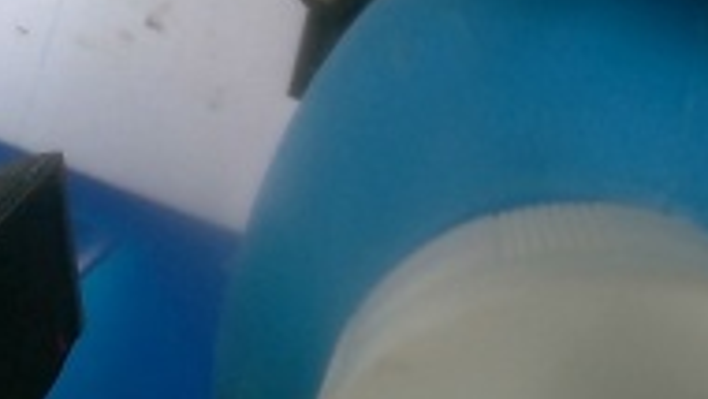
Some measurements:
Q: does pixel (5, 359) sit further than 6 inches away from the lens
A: no
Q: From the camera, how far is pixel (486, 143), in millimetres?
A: 67 millimetres
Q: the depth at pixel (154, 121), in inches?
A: 14 inches
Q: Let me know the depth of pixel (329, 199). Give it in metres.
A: 0.07 metres
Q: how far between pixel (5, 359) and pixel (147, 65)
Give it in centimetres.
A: 28 centimetres
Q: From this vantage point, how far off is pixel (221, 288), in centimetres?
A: 32 centimetres
